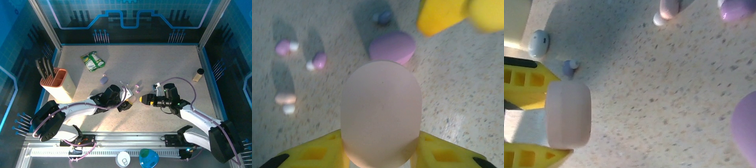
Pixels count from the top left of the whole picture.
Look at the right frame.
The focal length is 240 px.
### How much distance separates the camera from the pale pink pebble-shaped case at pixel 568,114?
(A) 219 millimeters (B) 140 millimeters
(B)

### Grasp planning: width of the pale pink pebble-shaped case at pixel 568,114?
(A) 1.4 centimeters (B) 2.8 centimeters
(B)

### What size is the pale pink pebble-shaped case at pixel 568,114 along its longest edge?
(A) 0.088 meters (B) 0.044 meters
(B)

